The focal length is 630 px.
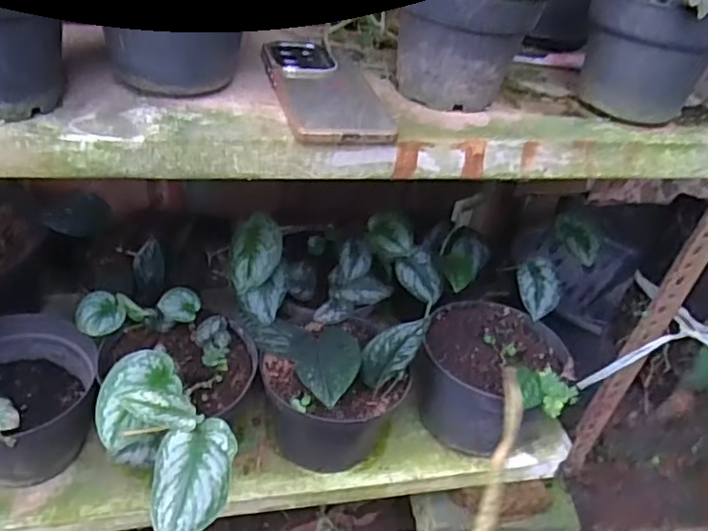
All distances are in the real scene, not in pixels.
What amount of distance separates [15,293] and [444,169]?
62.8 cm

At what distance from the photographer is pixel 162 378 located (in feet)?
1.899

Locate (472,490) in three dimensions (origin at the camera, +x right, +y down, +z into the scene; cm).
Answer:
(15.0, 28.7, 81.2)

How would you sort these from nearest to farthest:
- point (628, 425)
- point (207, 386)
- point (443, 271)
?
1. point (207, 386)
2. point (443, 271)
3. point (628, 425)

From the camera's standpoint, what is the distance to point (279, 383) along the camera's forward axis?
0.710m

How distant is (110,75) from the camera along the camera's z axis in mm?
475

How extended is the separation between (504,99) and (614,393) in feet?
1.267

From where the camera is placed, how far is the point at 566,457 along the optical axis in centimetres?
81.2

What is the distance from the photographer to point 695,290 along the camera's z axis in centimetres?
65.1

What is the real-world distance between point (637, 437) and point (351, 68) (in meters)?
0.975

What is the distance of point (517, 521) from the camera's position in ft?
2.734

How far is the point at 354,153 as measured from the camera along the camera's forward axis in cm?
46.5

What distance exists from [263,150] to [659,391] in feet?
1.739

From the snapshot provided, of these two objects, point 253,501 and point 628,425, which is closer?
point 253,501

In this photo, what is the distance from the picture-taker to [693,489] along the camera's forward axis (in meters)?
1.203

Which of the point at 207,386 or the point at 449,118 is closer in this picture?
the point at 449,118

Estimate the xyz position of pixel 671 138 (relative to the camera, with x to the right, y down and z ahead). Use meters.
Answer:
(0.260, -0.104, 0.535)

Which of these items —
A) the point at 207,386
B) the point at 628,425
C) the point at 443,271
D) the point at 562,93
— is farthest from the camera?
the point at 628,425

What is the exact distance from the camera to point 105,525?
67.0 centimetres

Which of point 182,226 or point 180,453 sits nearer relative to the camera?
point 180,453

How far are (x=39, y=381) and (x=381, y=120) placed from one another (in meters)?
0.520

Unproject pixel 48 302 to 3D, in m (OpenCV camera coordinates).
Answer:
(-0.438, 0.052, 0.873)

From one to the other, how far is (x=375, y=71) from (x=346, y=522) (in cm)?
69.9
